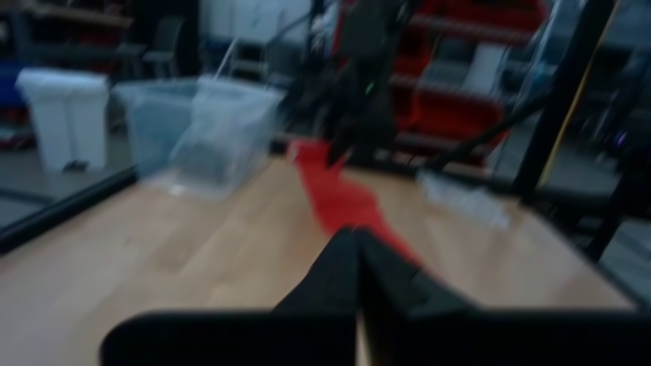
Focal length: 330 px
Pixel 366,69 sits 48.2 cm from the camera.
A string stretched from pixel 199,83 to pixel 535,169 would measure 71.8 cm.
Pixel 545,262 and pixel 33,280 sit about 62.6 cm from each other.
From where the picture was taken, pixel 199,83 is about 63.6 cm away.
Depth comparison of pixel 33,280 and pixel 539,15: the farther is pixel 539,15.
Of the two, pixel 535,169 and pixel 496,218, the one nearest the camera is pixel 496,218.
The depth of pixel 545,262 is 48.4 cm.
